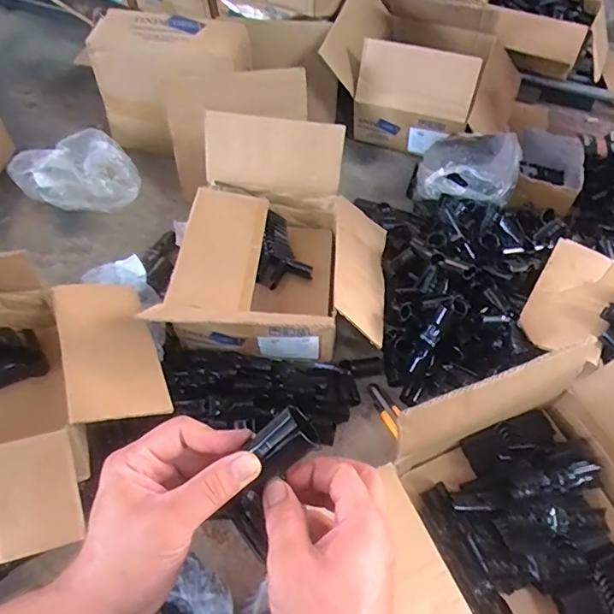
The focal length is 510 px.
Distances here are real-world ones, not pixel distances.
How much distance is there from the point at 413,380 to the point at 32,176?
3.140 ft

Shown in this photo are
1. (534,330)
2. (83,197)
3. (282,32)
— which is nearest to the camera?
(534,330)

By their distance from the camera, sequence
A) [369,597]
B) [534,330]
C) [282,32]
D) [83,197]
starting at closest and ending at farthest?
1. [369,597]
2. [534,330]
3. [83,197]
4. [282,32]

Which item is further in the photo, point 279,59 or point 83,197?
point 279,59

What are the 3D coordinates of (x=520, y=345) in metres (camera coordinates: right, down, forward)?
(0.354, 0.065, 0.854)

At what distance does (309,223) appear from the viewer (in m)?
1.10

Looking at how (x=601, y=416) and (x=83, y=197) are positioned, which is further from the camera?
(x=83, y=197)

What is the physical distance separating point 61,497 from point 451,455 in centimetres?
55.7

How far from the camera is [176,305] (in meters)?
0.79

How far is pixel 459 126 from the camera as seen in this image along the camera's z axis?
4.044ft

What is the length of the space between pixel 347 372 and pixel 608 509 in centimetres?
42.6

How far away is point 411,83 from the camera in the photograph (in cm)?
121.3

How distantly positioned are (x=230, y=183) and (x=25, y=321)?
45.4 centimetres

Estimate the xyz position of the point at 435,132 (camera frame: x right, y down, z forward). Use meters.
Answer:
(0.315, -0.426, 1.260)

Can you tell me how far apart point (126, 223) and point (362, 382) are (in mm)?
638

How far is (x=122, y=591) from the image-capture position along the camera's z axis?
0.976ft

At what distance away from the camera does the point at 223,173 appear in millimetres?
997

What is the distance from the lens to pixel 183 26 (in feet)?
3.90

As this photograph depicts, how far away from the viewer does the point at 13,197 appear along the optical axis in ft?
3.89

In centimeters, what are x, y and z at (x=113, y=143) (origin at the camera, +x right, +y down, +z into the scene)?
(-41.0, -34.6, 108.8)

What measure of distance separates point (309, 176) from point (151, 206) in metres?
0.39

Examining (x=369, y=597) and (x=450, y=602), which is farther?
(x=450, y=602)

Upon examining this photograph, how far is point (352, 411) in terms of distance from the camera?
86.8cm
